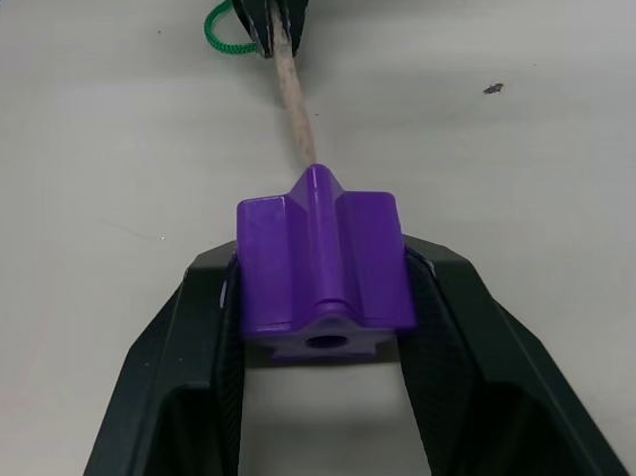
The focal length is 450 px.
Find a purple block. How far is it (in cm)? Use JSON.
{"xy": [325, 285], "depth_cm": 6.9}
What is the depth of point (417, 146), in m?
0.113
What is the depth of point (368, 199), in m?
0.084
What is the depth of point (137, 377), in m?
0.060
